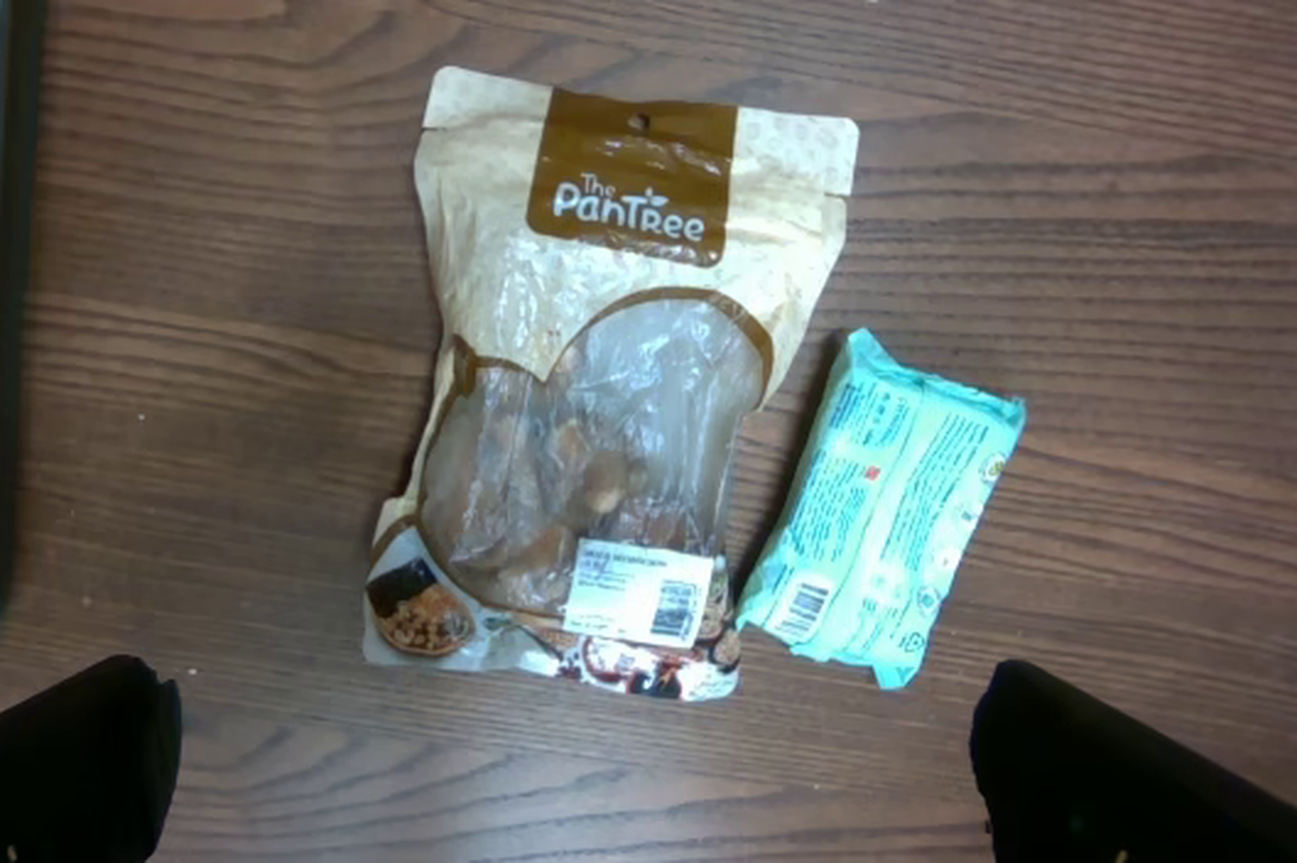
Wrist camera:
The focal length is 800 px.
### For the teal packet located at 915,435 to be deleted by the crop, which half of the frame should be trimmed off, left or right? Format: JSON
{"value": "right"}

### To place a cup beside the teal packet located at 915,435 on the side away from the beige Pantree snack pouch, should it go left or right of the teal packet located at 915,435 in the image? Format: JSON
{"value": "right"}

